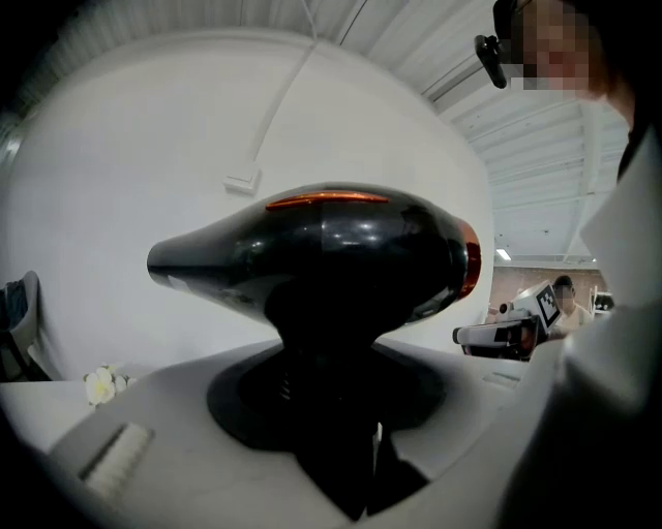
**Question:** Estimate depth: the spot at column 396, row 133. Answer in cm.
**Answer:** 59.4 centimeters.

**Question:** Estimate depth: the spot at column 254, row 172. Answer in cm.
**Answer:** 36.1 centimeters.

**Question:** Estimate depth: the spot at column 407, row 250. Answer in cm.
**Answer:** 6.2 centimeters.

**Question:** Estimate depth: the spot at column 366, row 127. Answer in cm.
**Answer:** 53.3 centimeters.

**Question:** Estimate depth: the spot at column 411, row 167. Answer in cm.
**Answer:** 61.5 centimeters.

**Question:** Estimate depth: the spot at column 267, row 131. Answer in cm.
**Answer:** 39.8 centimeters.

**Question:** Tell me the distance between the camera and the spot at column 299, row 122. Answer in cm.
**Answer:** 43.4 centimeters.

